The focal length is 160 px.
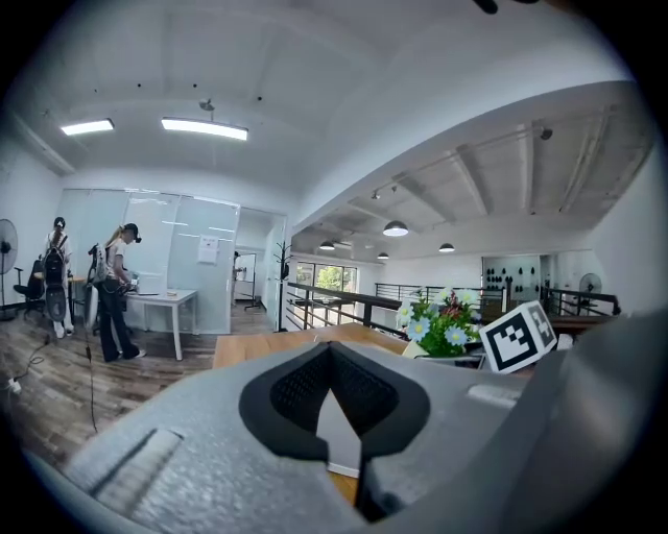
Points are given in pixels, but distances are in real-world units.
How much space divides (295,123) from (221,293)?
317.4cm

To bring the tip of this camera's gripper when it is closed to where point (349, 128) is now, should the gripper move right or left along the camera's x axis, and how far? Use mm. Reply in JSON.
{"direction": "right", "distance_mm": 234}

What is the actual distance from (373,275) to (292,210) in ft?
21.178

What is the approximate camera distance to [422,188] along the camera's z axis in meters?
3.698

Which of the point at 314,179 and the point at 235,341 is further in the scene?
the point at 314,179

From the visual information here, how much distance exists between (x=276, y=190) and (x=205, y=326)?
116.01 inches

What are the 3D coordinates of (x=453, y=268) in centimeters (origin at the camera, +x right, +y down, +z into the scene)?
(485.8, 14.8, 538.9)

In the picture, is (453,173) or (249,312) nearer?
(453,173)

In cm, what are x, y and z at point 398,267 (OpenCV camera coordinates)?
(335.1, 13.4, 760.1)

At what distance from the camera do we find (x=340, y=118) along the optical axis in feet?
6.297

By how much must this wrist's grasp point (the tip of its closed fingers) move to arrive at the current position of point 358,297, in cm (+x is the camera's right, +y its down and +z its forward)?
(25.1, 26.5, 138.1)

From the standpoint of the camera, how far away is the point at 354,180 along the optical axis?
158.2cm

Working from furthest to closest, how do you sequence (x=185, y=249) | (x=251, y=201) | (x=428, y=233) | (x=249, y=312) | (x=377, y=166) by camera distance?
(x=428, y=233)
(x=249, y=312)
(x=251, y=201)
(x=185, y=249)
(x=377, y=166)

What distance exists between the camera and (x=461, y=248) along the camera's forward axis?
5043 millimetres

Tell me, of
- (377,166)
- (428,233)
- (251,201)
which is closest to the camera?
(377,166)

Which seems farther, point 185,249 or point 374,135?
point 185,249

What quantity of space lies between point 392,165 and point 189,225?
313.1cm

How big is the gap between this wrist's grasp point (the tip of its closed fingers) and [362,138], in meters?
2.135

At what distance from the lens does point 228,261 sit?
250.9 centimetres

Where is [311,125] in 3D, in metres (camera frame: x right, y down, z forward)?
(-0.341, -2.364, 2.149)

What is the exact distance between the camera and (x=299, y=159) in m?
2.885

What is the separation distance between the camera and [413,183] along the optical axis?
355.7cm

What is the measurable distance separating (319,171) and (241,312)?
4204mm

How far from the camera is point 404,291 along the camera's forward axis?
7277 millimetres

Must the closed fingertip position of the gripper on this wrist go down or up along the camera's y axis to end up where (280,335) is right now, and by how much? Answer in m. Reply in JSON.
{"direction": "down", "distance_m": 0.381}

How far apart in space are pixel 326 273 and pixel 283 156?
17.234 feet

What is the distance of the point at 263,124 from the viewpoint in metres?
1.993
